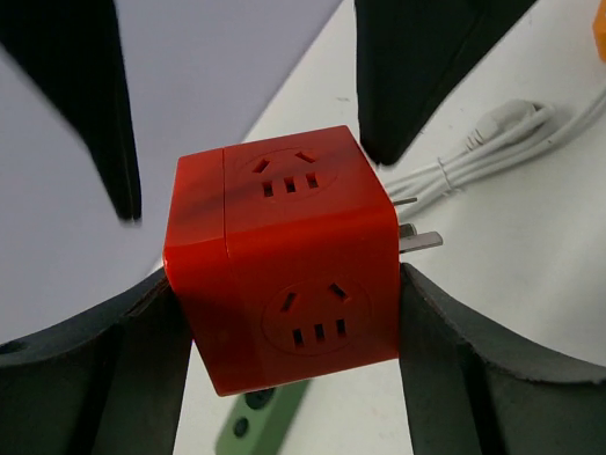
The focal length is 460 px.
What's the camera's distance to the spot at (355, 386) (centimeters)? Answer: 36.3
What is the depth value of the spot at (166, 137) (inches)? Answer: 25.2
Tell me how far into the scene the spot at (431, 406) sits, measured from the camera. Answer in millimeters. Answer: 103
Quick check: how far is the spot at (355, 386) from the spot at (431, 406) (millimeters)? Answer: 274
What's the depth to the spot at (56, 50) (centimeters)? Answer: 7.3
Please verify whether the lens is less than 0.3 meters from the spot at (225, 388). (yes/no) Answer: yes
